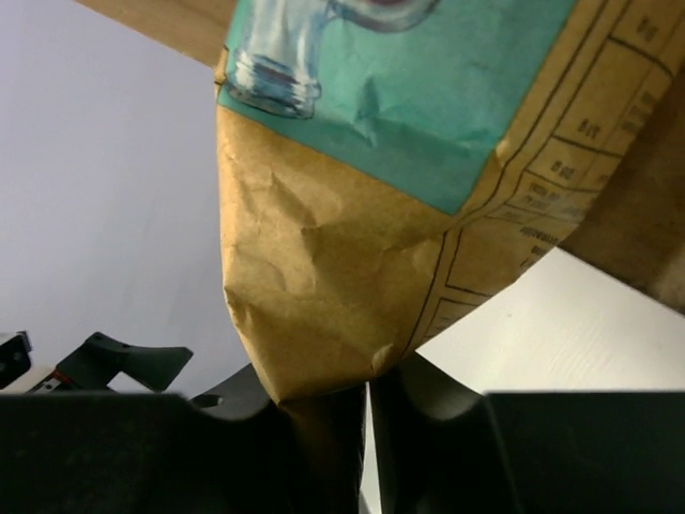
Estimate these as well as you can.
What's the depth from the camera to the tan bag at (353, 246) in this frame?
6.7 centimeters

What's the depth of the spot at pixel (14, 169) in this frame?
58.0 centimeters

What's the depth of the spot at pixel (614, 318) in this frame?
32.0 centimeters

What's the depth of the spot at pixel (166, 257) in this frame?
70.7 centimeters

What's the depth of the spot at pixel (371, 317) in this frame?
7.2 centimeters

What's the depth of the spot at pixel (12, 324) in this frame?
67.3 centimeters

